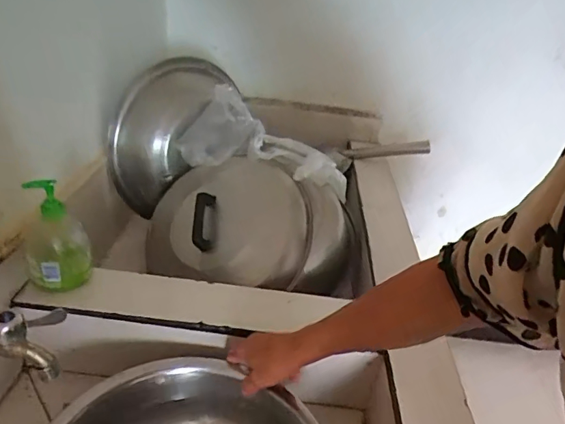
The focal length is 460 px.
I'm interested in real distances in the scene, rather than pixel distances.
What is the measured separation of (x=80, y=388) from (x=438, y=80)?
1.13m

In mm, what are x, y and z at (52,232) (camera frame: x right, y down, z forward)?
(-352, 32, 711)

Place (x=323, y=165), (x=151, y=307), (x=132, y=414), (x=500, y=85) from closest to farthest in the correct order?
1. (x=132, y=414)
2. (x=151, y=307)
3. (x=323, y=165)
4. (x=500, y=85)

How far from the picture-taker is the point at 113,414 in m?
0.59

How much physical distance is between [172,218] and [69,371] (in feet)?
1.05

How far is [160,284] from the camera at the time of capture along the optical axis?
0.73 m

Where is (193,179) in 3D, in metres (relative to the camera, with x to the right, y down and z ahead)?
(-0.173, -0.063, 0.895)

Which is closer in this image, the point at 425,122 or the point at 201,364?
the point at 201,364

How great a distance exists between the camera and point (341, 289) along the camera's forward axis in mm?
871

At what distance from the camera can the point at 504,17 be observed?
123.5 cm

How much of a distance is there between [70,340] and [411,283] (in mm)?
514

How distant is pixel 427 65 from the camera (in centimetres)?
123.4

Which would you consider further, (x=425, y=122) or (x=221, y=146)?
(x=425, y=122)

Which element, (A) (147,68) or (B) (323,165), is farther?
(A) (147,68)

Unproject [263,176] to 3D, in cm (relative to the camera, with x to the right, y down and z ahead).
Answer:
(-3.7, -7.0, 90.2)

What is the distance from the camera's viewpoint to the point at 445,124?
1.38m

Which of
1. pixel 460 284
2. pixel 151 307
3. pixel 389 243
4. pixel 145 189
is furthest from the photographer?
pixel 389 243

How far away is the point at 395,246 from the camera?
4.088 ft

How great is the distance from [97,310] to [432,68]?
3.389 ft

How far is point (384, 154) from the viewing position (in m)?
1.30

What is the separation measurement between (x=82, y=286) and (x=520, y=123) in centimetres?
137.4

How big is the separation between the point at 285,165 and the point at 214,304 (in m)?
0.34

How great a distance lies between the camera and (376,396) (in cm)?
68.6
